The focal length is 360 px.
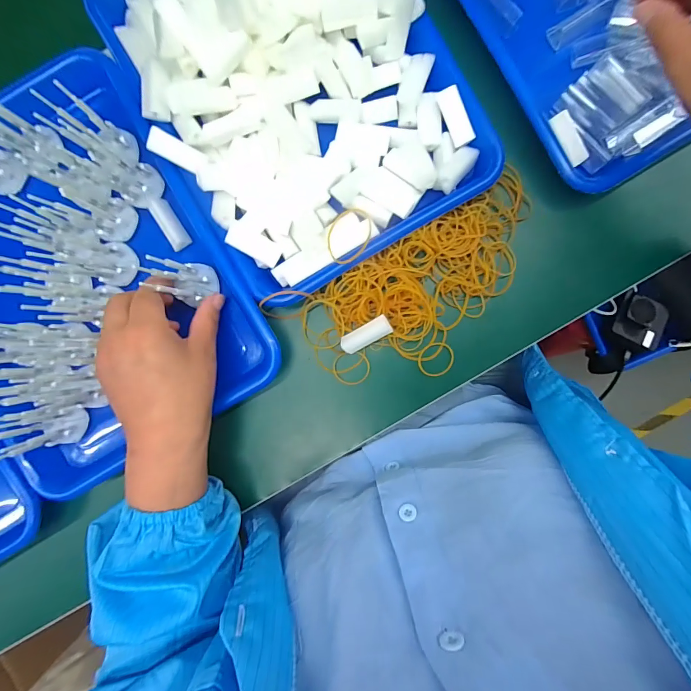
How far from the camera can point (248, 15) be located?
0.928 feet

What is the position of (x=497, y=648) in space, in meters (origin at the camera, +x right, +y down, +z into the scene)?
(0.075, 0.147, 0.171)

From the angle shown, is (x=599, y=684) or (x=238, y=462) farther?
(x=238, y=462)

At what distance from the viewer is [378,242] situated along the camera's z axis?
0.301 meters

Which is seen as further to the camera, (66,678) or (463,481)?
(66,678)

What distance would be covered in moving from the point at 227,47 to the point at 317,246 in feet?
0.557

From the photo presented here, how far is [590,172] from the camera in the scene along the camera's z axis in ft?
1.001

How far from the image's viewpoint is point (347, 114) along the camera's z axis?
1.003 ft

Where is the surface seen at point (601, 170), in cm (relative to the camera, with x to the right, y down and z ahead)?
(23.1, -15.7, 30.6)

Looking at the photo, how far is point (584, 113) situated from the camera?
30.2 cm

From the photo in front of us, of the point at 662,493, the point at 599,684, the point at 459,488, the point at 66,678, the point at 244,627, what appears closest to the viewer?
the point at 599,684

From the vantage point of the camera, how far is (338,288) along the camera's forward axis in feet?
1.037

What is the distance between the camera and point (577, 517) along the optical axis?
0.646 feet

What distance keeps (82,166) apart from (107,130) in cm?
3.7

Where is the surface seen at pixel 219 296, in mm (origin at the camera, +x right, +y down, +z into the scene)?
(-110, -43, 327)

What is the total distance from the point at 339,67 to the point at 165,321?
260 millimetres

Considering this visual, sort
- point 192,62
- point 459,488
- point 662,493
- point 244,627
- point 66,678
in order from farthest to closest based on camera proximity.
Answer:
point 66,678 → point 192,62 → point 459,488 → point 244,627 → point 662,493

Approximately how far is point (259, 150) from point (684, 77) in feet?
1.019

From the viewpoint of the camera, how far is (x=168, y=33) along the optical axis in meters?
0.295

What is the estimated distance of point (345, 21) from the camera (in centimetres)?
30.2

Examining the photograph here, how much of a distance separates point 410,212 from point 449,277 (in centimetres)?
6.7

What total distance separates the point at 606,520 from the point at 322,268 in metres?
0.259

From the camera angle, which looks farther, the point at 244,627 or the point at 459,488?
the point at 459,488
